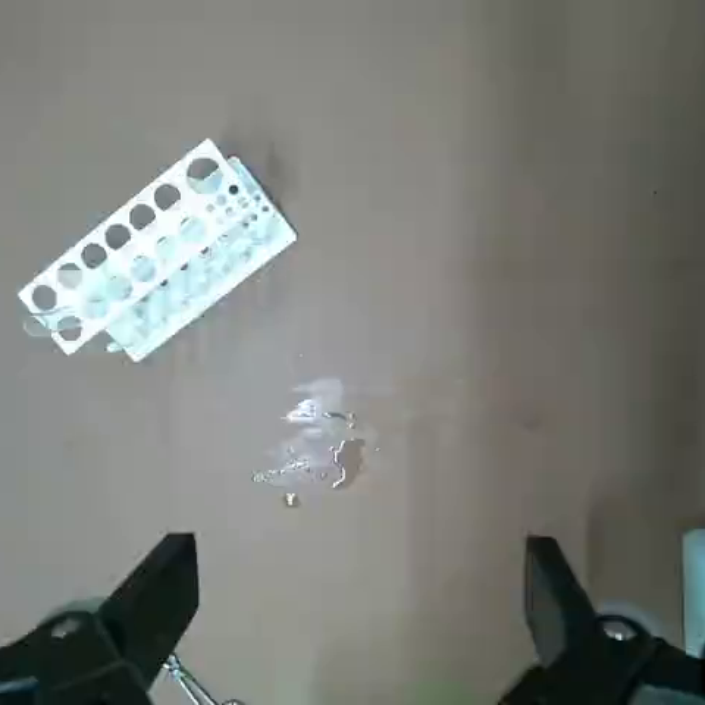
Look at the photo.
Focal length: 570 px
How long do you think the white test-tube rack is? In centimetres, please.
Roughly 24.0 cm at its longest.
Camera-to-white test-tube rack range? In centimetres, please.
I'd estimate 49.1 cm.
